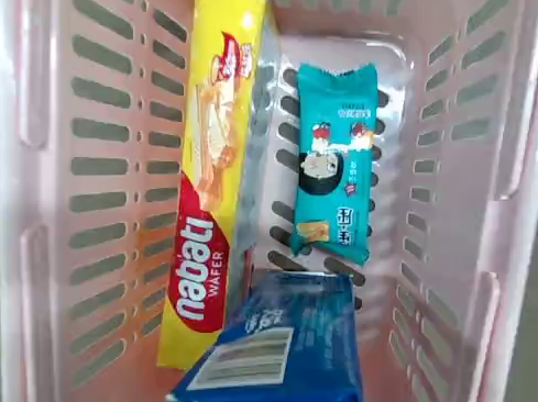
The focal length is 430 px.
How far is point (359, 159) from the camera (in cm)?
26.3
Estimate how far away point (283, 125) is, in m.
0.297
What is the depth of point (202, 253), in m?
0.215
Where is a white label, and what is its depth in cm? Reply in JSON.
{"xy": [251, 361], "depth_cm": 13.3}
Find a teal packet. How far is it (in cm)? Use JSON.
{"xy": [337, 103], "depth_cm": 26.0}
